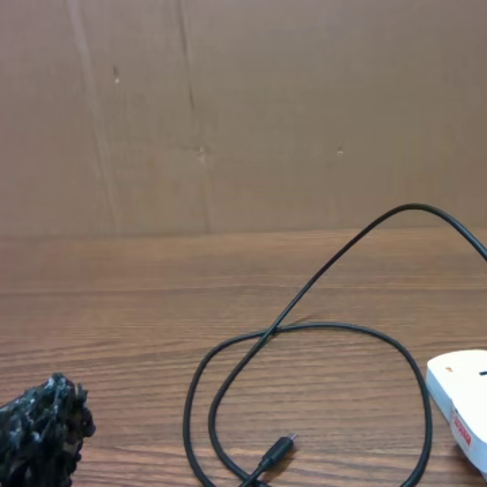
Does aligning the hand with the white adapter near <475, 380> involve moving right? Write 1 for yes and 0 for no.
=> 1
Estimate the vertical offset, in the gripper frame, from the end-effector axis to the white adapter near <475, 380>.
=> 6.0 in down
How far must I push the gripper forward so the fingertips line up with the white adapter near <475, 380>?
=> approximately 6.9 in
